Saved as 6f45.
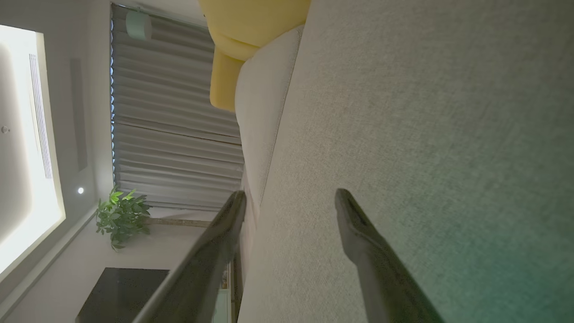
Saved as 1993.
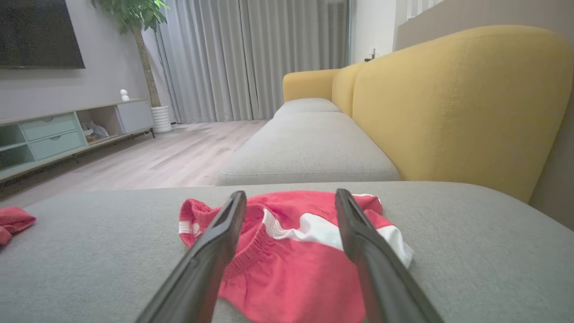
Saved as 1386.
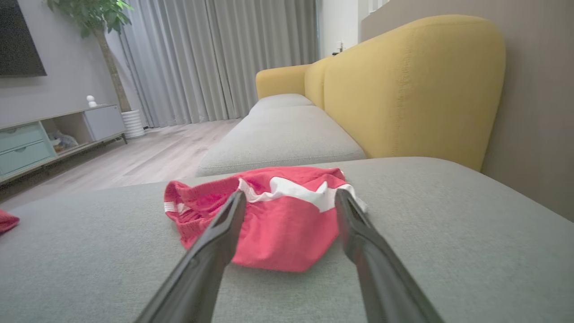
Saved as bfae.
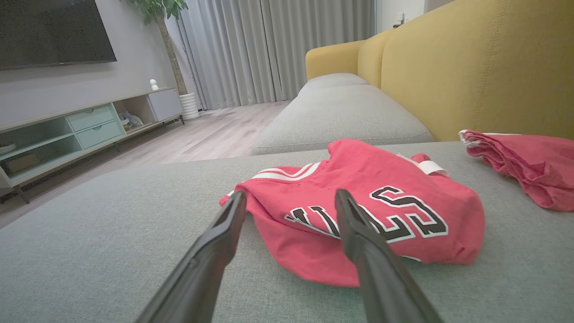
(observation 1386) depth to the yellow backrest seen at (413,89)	0.6 m.
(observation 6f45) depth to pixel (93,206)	3.5 m.
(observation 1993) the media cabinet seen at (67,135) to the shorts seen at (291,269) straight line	2.5 m.
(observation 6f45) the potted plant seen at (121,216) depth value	2.9 m.
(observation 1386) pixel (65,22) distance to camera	2.3 m.
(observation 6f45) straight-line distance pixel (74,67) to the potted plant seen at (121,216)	2.0 m.
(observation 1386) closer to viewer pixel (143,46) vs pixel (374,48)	Pixel (374,48).
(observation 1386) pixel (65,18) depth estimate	2.3 m.
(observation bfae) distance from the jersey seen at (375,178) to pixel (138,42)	3.6 m.
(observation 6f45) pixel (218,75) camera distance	2.5 m.
